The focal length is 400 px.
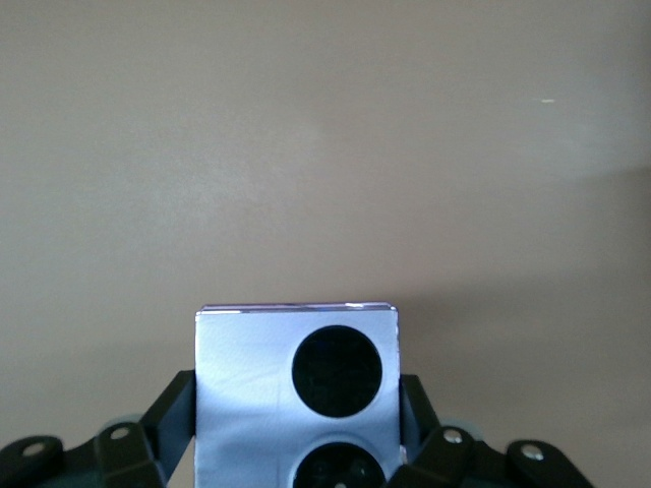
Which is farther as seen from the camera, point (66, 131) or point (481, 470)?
point (66, 131)

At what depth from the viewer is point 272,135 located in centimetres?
31.2

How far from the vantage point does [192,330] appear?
0.309 m

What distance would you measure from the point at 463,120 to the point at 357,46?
10.4 cm

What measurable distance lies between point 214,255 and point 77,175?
0.408ft

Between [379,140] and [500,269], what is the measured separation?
0.470 ft

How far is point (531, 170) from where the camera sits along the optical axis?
0.319 m

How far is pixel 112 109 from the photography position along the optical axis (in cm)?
30.8

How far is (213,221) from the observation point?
31.0 cm

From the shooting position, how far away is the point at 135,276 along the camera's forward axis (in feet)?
1.010

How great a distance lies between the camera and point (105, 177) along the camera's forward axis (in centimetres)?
30.7

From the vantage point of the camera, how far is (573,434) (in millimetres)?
320

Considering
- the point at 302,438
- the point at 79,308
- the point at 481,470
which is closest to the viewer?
the point at 481,470

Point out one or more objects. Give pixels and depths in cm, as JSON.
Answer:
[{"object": "phone", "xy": [254, 377], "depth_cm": 14.3}]

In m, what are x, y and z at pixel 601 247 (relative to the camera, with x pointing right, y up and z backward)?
(0.225, -0.002, -0.321)

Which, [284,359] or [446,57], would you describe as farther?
[446,57]

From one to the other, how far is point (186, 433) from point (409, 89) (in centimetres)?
28.6

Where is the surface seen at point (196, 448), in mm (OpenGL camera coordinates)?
(-48, -74, -141)
